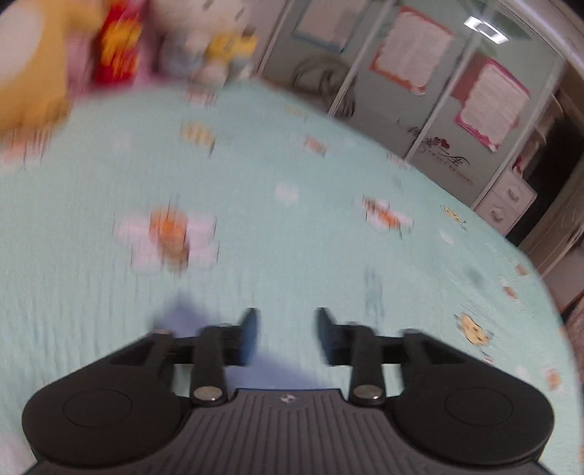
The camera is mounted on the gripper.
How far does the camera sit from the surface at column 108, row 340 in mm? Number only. 216
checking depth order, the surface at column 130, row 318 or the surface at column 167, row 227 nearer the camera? surface at column 130, row 318
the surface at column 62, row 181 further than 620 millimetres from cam no
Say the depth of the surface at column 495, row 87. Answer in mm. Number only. 1276
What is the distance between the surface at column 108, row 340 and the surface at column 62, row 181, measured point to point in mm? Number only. 296
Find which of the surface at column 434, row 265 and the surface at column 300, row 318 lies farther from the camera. surface at column 434, row 265
